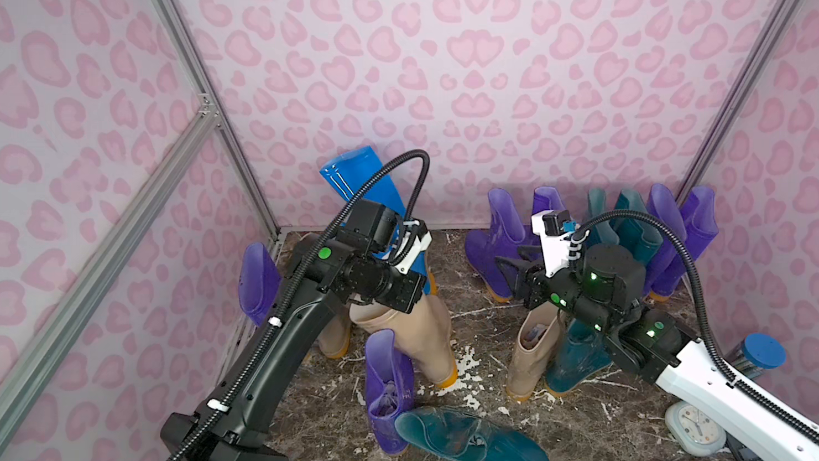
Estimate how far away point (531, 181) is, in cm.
115.3
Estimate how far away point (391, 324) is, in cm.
69.9
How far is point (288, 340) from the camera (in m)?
0.445
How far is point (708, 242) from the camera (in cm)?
86.4
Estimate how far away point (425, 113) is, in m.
1.005
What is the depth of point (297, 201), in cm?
119.7
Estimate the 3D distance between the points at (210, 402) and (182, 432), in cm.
4.3
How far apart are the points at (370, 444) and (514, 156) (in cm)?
76.9
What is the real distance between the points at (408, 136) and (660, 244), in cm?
63.5
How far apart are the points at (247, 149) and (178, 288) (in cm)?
40.2
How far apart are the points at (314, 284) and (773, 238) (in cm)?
94.5
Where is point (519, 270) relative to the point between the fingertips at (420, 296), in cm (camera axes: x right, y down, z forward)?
15.5, -4.9, -13.1
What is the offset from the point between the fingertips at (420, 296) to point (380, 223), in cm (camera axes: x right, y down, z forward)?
-4.2, -11.5, -17.2
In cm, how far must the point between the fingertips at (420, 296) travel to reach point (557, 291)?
25.4
